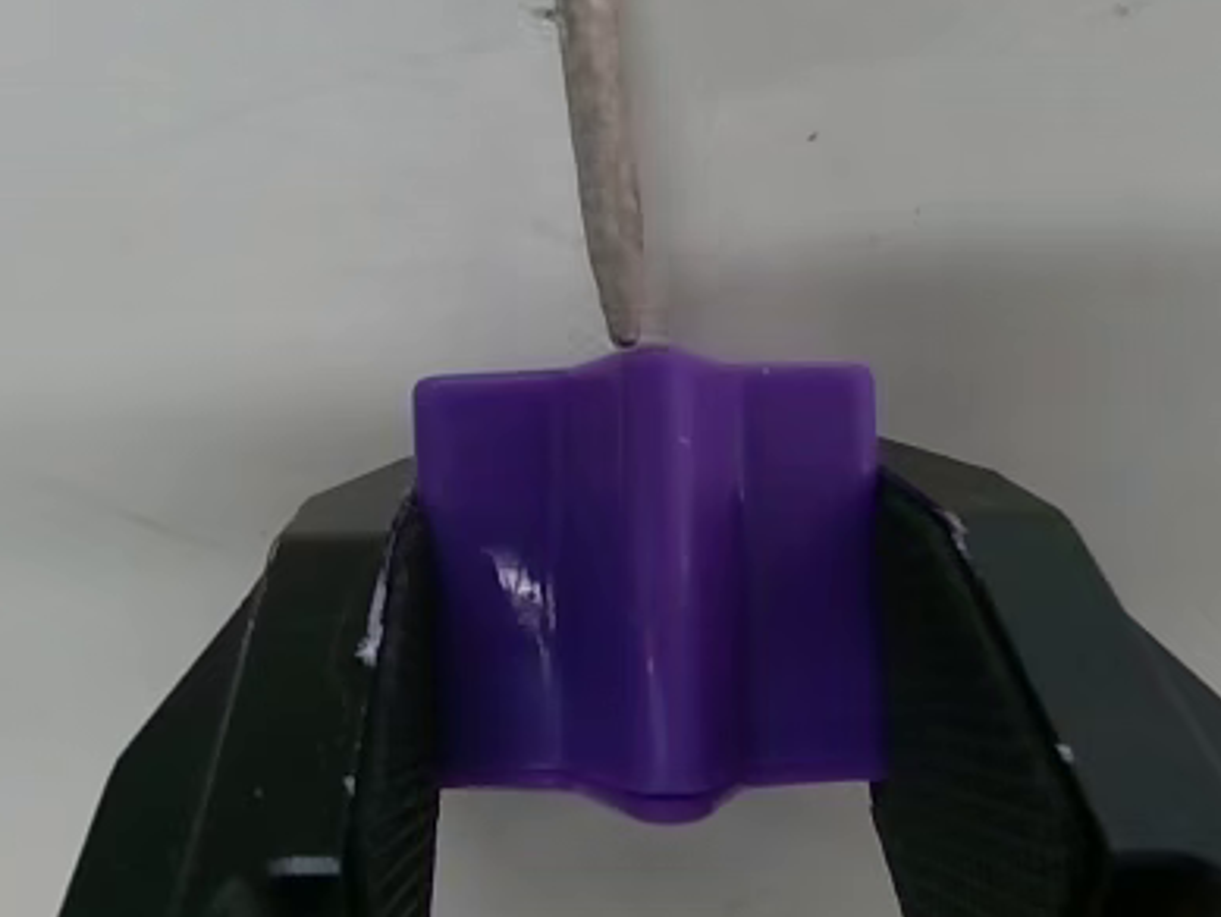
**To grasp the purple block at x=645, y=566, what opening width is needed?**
2.9 centimetres

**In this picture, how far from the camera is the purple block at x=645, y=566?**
7.6 centimetres

